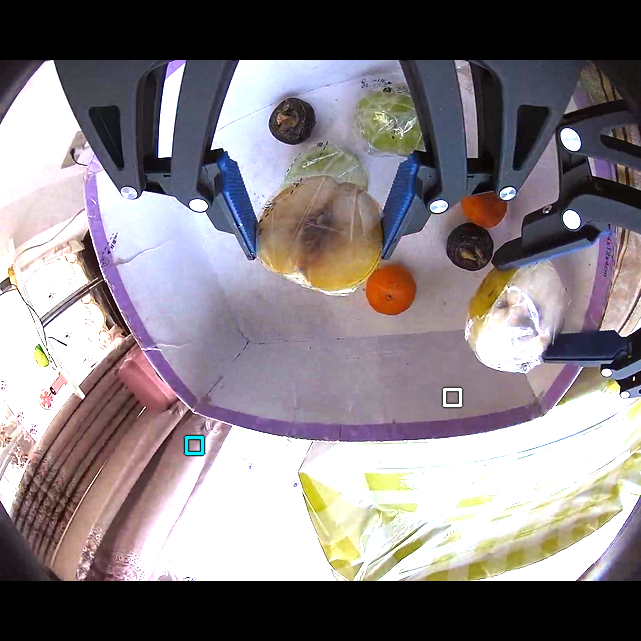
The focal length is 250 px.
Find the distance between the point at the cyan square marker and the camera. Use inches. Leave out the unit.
30.3
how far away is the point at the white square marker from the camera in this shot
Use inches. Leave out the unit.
6.0
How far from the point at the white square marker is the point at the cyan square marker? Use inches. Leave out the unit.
37.6
